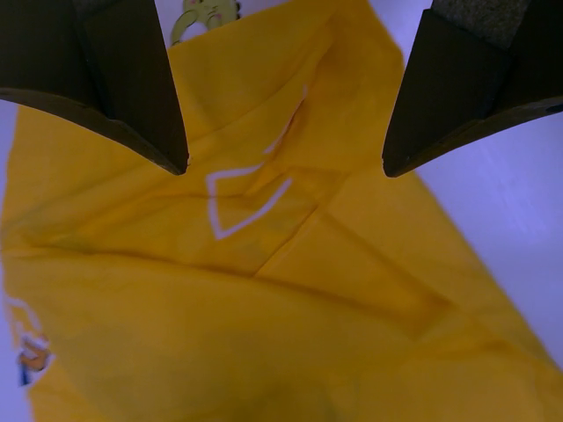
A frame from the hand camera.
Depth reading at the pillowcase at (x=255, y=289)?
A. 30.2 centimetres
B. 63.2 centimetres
A.
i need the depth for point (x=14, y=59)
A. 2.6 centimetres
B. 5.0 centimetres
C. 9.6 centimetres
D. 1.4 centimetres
B.
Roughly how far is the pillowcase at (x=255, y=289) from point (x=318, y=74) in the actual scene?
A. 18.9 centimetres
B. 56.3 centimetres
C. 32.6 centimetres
A.
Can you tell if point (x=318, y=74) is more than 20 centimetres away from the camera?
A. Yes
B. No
A.
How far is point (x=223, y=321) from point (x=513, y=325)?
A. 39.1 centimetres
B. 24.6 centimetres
B.
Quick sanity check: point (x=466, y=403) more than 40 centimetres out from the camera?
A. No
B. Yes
A.
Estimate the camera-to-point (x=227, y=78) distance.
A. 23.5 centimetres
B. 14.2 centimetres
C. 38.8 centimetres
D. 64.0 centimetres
A.
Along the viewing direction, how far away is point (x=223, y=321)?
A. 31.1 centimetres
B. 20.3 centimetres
A.
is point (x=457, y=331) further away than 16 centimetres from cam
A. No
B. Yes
B.
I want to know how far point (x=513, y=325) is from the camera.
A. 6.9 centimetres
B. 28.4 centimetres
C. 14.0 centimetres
B.
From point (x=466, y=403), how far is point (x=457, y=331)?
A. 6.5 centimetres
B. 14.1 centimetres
A.
